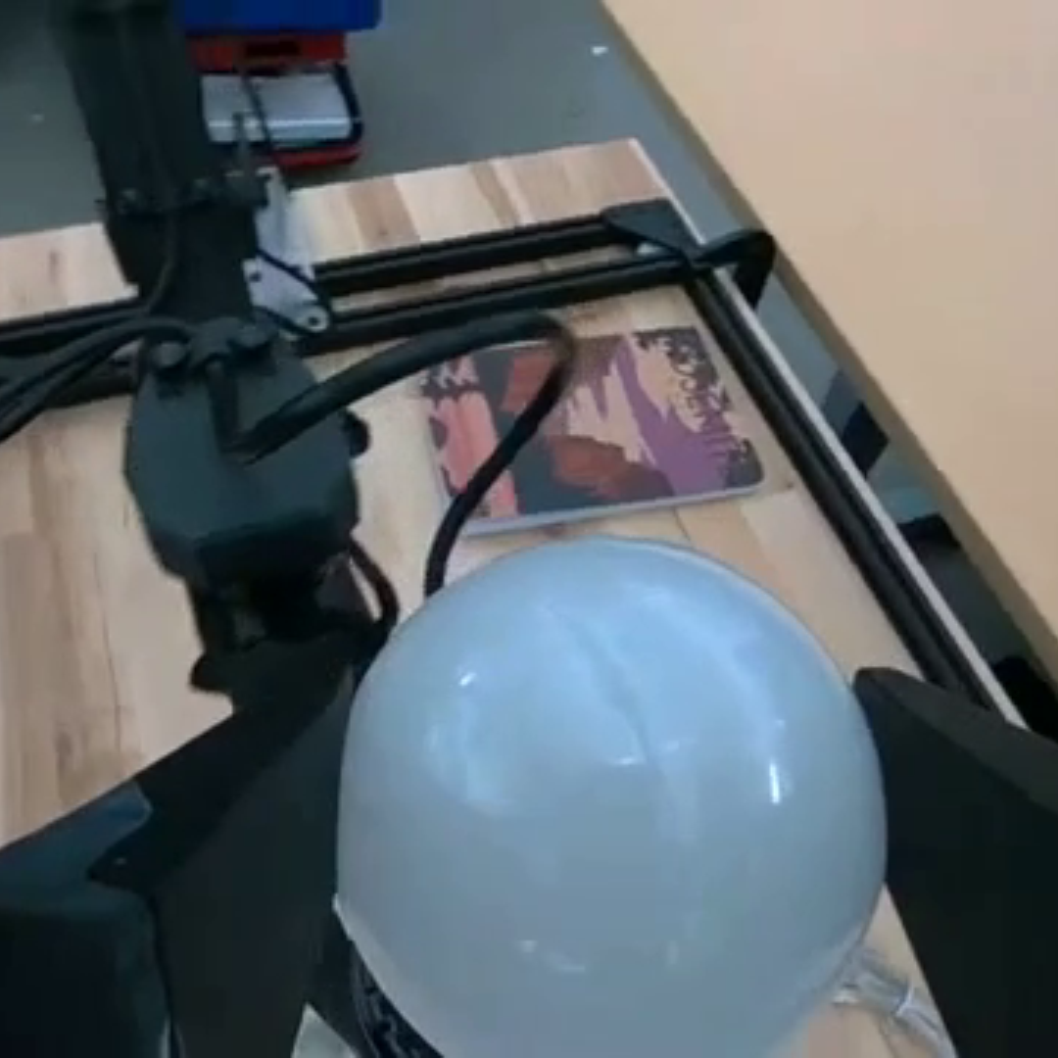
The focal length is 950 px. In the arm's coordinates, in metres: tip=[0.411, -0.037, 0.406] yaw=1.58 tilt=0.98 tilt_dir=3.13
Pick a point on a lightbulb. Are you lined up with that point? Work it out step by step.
Lightbulb: pixel (609, 771)
Where the gripper would land, going straight down: (611, 695)
Error right in the image ≈ -0.002 m
Error up in the image ≈ -0.015 m
Image right, in the arm's axes = (cos(yaw), sin(yaw)) = (cos(1.58), sin(1.58)) = (-0.009, 1.000)
Image up, in the arm's axes = (-sin(yaw), cos(yaw)) = (-1.000, -0.009)
Move = error right × image right + error up × image up = -0.002 × (-0.009, 1.000) + (-0.015) × (-1.000, -0.009) = (0.015, -0.002) m
New position = tip + move = (0.411, -0.037) + (0.015, -0.002) = (0.426, -0.039) m
Length of the move = √(0.015² + (-0.002)²) = 0.015 m
Lined up (within 0.02 m)? 0.015 < 0.02, so yes
